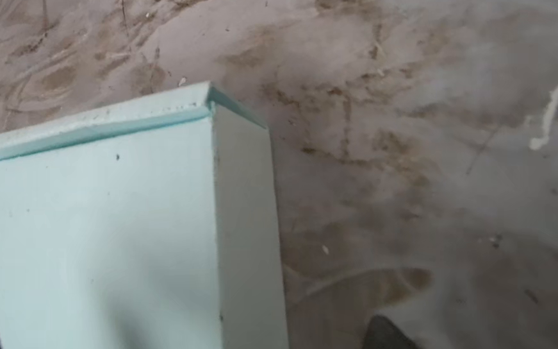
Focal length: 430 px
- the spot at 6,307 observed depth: 5in.
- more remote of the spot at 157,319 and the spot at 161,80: The spot at 161,80.
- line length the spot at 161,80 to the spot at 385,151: 3in.
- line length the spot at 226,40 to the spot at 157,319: 4in.
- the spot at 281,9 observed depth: 6in.
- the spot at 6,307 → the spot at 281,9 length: 5in.
